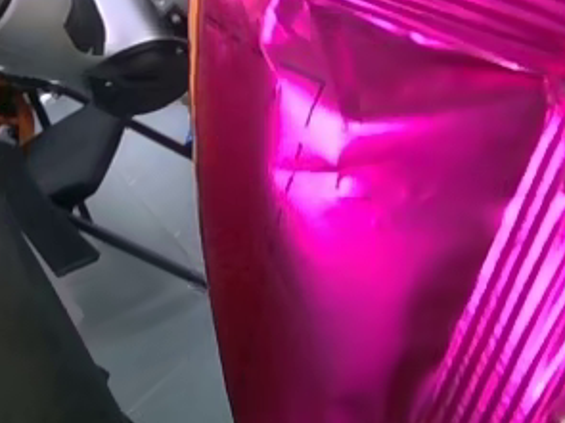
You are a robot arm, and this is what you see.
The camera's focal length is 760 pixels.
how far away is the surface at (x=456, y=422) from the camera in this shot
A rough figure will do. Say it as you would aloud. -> Seven centimetres.
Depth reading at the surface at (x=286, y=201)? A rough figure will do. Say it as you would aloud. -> Eight centimetres.
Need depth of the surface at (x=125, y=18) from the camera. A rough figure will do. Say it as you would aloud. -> Forty-one centimetres.
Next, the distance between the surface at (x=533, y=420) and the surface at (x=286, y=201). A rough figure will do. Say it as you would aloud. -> Three centimetres.
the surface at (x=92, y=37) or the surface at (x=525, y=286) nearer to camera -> The surface at (x=525, y=286).
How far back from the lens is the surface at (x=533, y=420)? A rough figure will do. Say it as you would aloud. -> Seven centimetres.
